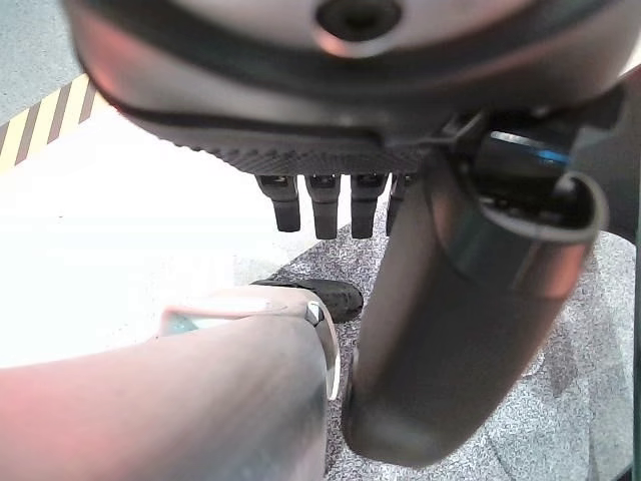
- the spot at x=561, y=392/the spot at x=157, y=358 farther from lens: spot at x=561, y=392
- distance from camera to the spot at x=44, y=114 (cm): 54.0
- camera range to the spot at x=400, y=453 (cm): 9.8
